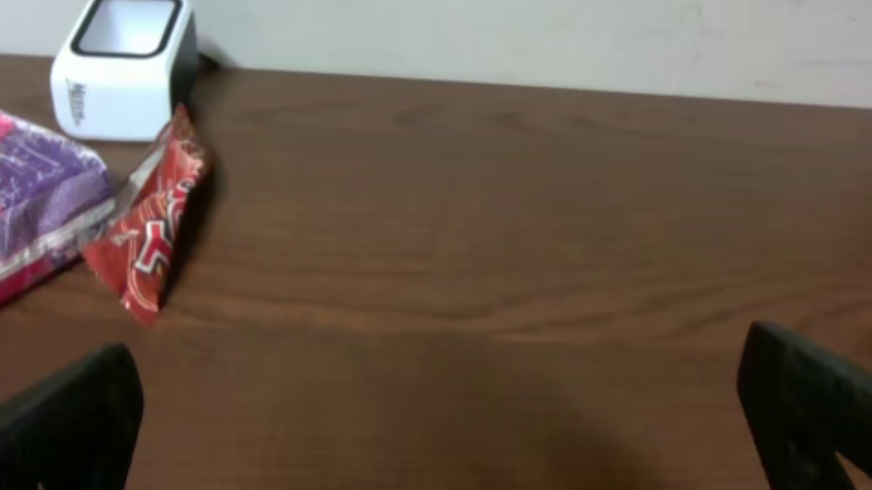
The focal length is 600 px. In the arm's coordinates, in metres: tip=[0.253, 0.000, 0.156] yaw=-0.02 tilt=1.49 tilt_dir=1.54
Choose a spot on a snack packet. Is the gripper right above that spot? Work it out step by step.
Snack packet: at (127, 256)
Spot straight below the gripper: below the picture
Error right in the picture ≈ -0.153 m
Error up in the picture ≈ 0.187 m
Picture right, in the arm's axes = (cos(yaw), sin(yaw)) = (cos(-0.02), sin(-0.02)) = (1.000, -0.020)
Picture up, in the arm's axes = (-sin(yaw), cos(yaw)) = (0.020, 1.000)
Move = error right * picture right + error up * picture up = -0.153 * (1.000, -0.020) + 0.187 * (0.020, 1.000) = (-0.149, 0.190) m
Goal = tip + move = (0.253, 0.000) + (-0.149, 0.190) = (0.104, 0.190) m
Length of the move = sqrt((-0.149)^2 + 0.190^2) = 0.241 m
Lined up (within 0.02 m)? 0.241 >= 0.02, so no
